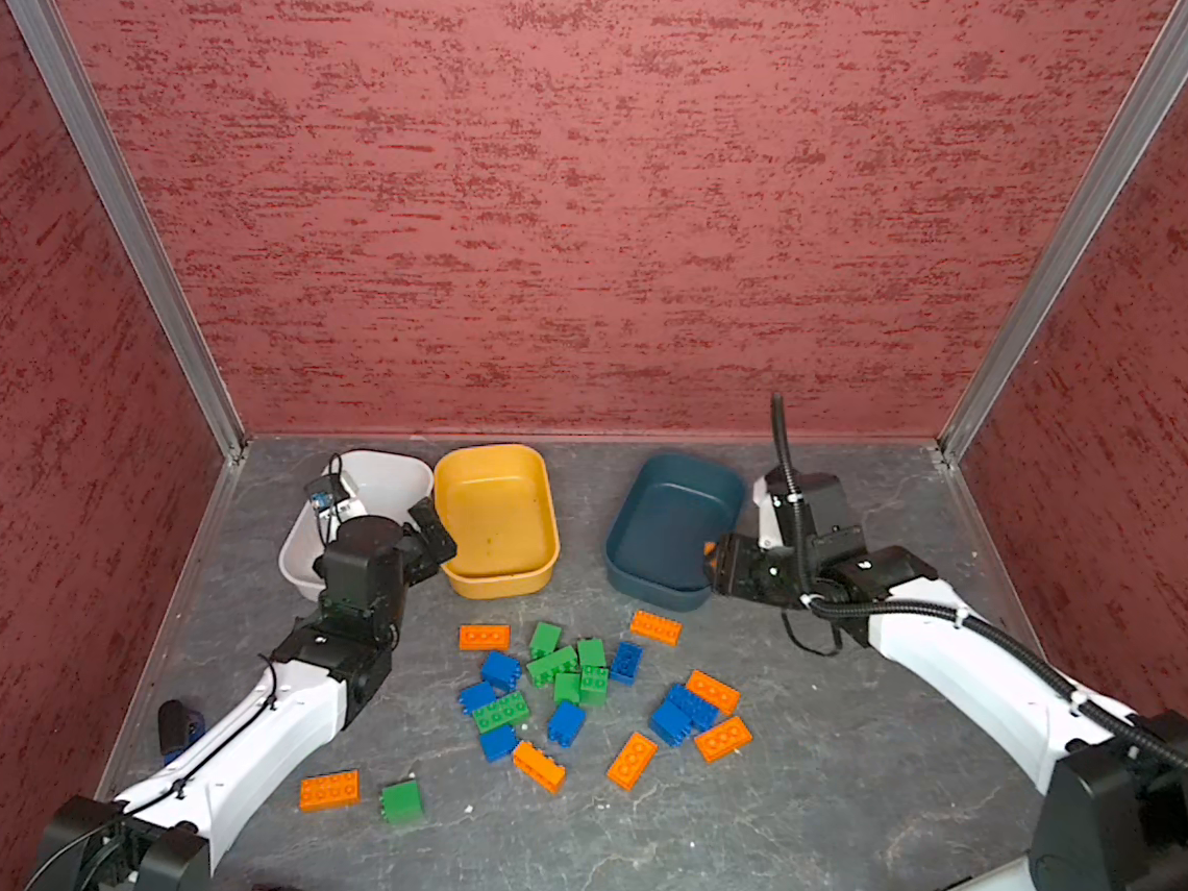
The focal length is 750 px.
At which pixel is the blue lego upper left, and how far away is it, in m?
(499, 669), 0.959 m
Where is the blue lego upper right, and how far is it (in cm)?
(629, 657), 97.6 cm
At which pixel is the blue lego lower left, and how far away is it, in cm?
(495, 746), 90.9 cm
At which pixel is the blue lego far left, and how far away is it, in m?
(476, 696), 0.940 m
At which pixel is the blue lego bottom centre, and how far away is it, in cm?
(565, 722), 93.1 cm
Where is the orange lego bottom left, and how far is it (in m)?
(536, 764), 0.872 m
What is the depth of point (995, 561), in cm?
116.2
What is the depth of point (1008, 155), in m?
0.915
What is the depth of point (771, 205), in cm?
95.2
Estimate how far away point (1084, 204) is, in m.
0.938
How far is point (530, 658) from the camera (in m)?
0.976
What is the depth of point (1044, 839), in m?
0.478
